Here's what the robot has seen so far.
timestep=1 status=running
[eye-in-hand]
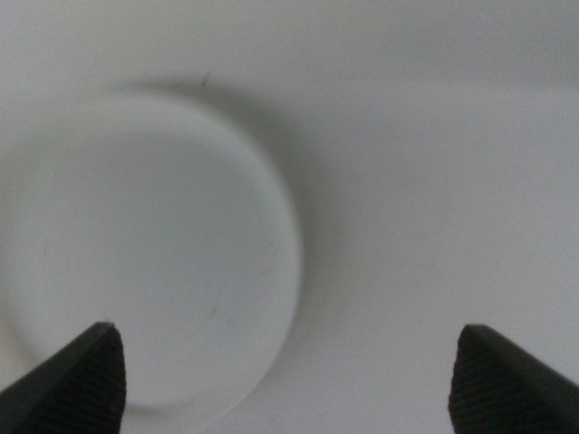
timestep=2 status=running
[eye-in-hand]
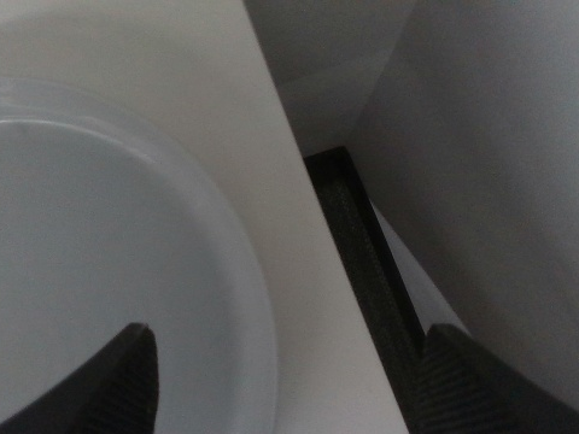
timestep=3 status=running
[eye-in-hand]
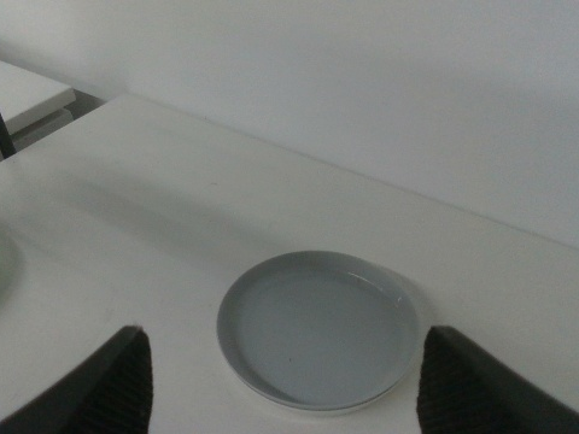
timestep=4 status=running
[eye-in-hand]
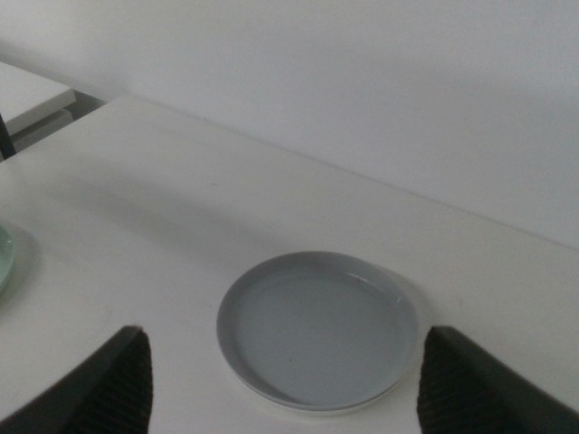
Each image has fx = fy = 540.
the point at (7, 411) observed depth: 0.465 m
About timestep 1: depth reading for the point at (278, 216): 0.286 m
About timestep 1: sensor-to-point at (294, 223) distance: 0.286 m
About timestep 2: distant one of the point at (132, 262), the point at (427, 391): The point at (132, 262)
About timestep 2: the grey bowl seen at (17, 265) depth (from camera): 0.194 m
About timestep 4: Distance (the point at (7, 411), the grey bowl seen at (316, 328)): 0.282 m
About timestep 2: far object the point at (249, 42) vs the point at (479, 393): The point at (249, 42)
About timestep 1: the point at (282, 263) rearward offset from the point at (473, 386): 0.175 m
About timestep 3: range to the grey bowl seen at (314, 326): 0.518 m
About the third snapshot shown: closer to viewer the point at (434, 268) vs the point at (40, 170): The point at (434, 268)
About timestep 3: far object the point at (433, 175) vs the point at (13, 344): The point at (433, 175)
